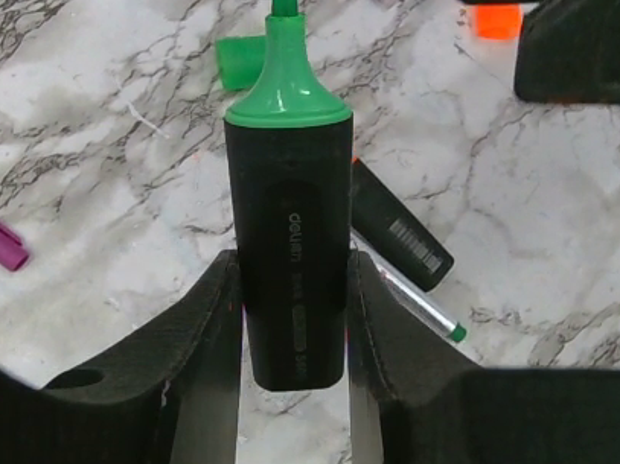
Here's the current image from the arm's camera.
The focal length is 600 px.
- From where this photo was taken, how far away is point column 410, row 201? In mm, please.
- 316mm
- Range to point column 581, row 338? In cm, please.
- 32.6cm
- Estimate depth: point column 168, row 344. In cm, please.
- 9.0cm
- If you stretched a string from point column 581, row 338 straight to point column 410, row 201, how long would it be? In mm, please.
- 121mm
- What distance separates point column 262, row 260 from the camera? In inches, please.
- 5.3in
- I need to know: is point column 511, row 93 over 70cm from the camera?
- no
